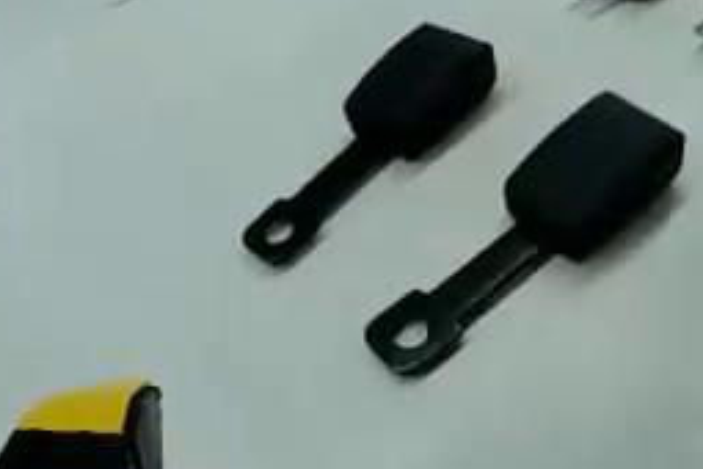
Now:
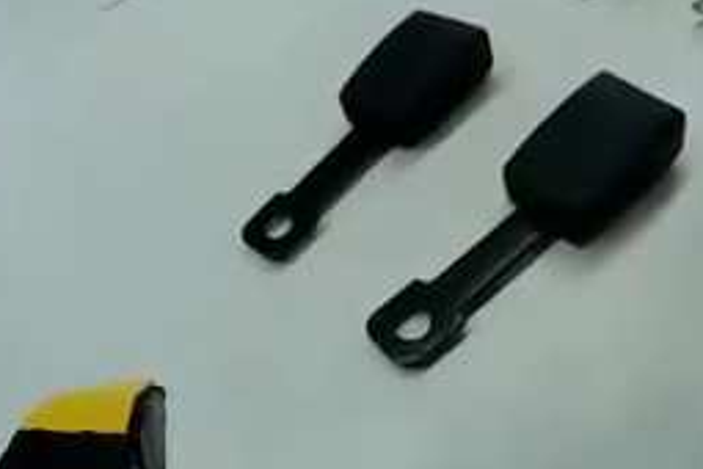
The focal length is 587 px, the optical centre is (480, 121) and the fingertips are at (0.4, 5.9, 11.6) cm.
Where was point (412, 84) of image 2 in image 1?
[416, 96]
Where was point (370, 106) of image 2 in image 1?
[375, 116]
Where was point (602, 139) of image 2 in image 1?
[602, 157]
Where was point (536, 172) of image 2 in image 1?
[536, 188]
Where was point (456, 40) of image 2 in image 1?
[461, 53]
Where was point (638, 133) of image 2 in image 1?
[637, 153]
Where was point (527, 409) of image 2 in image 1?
[522, 424]
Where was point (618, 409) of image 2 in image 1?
[613, 425]
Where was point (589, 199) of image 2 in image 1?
[588, 216]
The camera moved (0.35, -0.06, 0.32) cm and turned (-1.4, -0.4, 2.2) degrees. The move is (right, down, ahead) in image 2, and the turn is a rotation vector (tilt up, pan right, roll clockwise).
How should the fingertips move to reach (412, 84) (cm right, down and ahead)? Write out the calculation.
In image 1: (416, 96)
Lens distortion: small
Corrected for the turn = (416, 96) rotated by (1.4, 0.4, -2.2) degrees = (419, 84)
Disparity in x = 419 - 412 = 7 px, too small to triangulate
Estimated depth ≈ 28.6 cm
Right of the camera = (x - centre x) * depth / focal length = (412 - 480) * 28.6 / 587 = -3.3 cm
Down from the camera = (y - centre y) * depth / focal length = (84 - 121) * 28.6 / 587 = -1.8 cm
Offset = (right, down, depth) - fingertips = (-3.3, -1.8, 28.6) - (0.4, 5.9, 11.6) = (-3.7, -7.7, 17.0) cm
Would the fingertips close on that exact spot? no
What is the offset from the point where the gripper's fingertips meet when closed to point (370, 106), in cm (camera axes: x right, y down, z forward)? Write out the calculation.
In image 1: (375, 116)
Lens distortion: small
Corrected for the turn = (375, 116) rotated by (1.4, 0.4, -2.2) degrees = (379, 106)
Disparity in x = 379 - 370 = 9 px, too small to triangulate
Estimated depth ≈ 28.1 cm
Right of the camera = (x - centre x) * depth / focal length = (370 - 480) * 28.1 / 587 = -5.3 cm
Down from the camera = (y - centre y) * depth / focal length = (106 - 121) * 28.1 / 587 = -0.7 cm
Offset = (right, down, depth) - fingertips = (-5.3, -0.7, 28.1) - (0.4, 5.9, 11.6) = (-5.7, -6.6, 16.5) cm
Would the fingertips close on that exact spot? no
